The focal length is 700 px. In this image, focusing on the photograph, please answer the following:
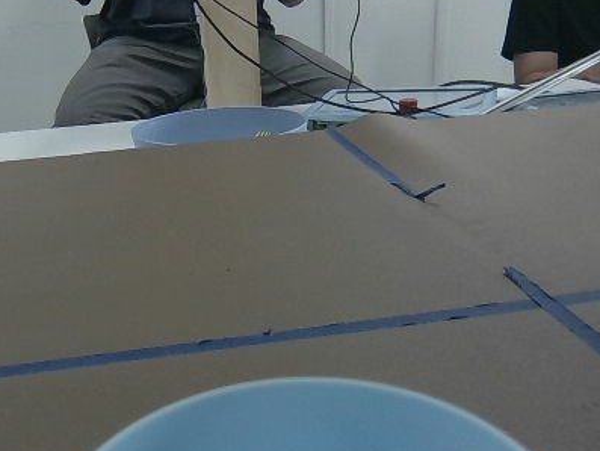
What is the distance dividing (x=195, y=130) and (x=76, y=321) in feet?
1.747

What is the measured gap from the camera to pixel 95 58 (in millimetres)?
1470

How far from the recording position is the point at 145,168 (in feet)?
1.976

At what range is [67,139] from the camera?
3.925 feet

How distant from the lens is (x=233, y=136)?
2.834ft

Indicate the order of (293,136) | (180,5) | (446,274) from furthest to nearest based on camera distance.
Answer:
1. (180,5)
2. (293,136)
3. (446,274)

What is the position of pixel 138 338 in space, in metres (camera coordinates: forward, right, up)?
(0.325, -0.076, -0.053)

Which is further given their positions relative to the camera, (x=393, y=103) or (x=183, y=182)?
(x=393, y=103)

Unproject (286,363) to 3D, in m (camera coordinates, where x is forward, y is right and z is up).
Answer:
(0.301, -0.006, -0.060)

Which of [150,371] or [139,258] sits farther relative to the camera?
[139,258]

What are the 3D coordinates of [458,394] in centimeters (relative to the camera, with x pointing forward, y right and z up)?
(27.7, 6.2, -6.6)

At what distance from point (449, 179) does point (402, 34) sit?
2223 millimetres

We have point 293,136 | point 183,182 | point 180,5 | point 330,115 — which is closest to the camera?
point 183,182

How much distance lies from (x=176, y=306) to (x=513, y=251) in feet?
0.631

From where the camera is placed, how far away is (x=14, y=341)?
325 millimetres

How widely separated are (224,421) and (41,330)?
0.212 meters

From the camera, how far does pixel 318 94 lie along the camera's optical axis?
4.918ft

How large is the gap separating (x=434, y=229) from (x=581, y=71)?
1.021m

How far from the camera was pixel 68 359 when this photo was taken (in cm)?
30.7

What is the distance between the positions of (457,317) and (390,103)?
87.6 centimetres

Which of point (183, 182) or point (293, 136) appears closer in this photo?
point (183, 182)

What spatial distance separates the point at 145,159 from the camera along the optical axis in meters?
0.635

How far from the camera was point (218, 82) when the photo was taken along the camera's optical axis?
4.106 feet
